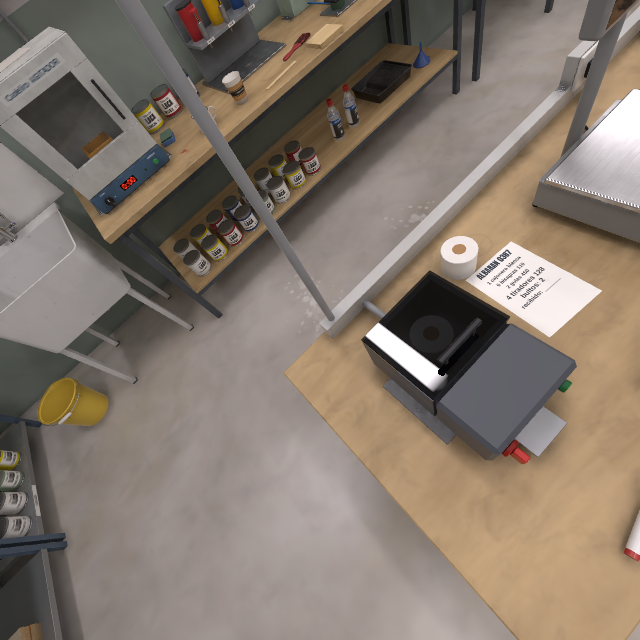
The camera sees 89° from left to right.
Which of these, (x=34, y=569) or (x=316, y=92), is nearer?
(x=34, y=569)

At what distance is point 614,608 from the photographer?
461 mm

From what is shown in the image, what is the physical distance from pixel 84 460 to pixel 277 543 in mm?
1385

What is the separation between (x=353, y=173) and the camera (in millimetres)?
2388

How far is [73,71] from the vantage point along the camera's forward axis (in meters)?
1.184

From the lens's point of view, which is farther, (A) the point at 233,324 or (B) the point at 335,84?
(B) the point at 335,84

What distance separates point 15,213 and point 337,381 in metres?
2.050

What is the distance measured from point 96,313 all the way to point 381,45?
282.9cm

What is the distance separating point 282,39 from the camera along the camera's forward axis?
1788mm

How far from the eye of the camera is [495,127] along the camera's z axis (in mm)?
2134

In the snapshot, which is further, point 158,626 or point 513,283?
point 158,626

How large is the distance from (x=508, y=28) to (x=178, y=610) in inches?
171.49

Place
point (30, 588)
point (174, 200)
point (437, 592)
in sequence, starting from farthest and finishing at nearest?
point (174, 200)
point (30, 588)
point (437, 592)

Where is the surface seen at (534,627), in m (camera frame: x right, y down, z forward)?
(0.318, 0.456, 0.478)

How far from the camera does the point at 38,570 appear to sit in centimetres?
158.7

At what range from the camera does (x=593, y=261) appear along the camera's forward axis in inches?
27.22

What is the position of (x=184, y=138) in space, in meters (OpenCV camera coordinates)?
(-0.681, -0.912, 1.620)

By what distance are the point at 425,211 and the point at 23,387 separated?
2975 mm

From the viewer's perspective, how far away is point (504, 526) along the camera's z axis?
541 millimetres

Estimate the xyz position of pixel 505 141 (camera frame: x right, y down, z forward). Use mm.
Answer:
(494, -476, 859)

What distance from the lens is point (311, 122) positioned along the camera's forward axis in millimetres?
2357

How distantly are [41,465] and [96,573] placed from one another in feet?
2.866

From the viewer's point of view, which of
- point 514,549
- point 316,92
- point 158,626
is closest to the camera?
point 514,549
